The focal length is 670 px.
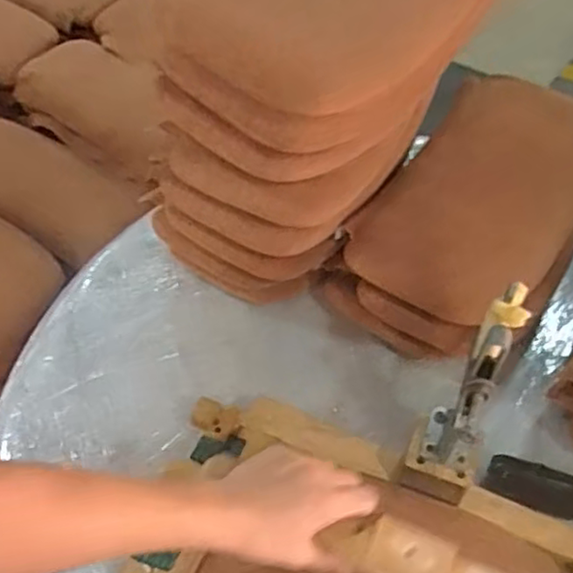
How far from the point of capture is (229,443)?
72.3cm

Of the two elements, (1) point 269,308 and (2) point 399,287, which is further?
(1) point 269,308

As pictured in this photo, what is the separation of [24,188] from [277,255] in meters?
0.809

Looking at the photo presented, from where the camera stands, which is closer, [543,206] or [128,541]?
[128,541]

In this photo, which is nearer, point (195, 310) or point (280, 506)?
point (280, 506)

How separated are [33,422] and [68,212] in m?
0.639

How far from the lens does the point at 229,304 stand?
0.935 m

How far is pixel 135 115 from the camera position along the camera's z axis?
1328mm

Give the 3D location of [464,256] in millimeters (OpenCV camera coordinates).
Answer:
(202, -31, 769)

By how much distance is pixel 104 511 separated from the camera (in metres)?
0.452

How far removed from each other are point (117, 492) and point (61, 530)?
0.048 m

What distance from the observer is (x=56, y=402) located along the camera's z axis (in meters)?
0.826

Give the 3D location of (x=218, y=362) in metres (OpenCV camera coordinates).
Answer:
(-0.089, 0.102, 0.864)

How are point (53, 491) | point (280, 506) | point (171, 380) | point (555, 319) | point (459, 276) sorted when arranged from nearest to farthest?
point (53, 491), point (280, 506), point (459, 276), point (171, 380), point (555, 319)

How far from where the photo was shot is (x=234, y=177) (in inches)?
29.19

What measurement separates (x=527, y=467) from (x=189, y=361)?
17.14 inches

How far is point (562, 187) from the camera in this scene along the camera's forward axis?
0.797 metres

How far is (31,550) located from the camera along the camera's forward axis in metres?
0.424

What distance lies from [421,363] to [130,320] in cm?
39.0

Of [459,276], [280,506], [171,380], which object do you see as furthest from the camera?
[171,380]

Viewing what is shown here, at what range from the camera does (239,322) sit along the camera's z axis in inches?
35.92

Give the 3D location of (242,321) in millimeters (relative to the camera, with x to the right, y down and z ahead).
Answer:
(-60, 51, 914)

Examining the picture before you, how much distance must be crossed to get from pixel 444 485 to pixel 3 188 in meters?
1.122
